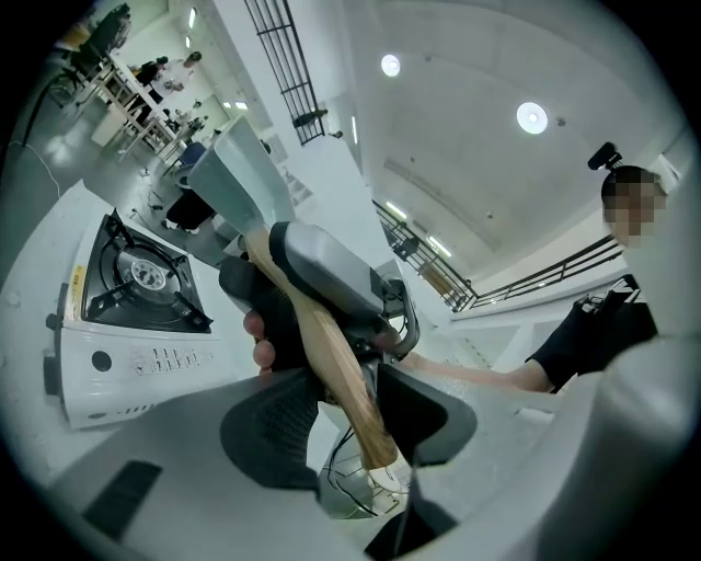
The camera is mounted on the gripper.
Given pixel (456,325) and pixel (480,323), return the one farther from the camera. pixel (456,325)
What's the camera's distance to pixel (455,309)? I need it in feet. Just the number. 13.2
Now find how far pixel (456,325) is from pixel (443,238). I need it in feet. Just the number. 15.9
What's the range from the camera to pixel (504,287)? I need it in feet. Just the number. 9.5
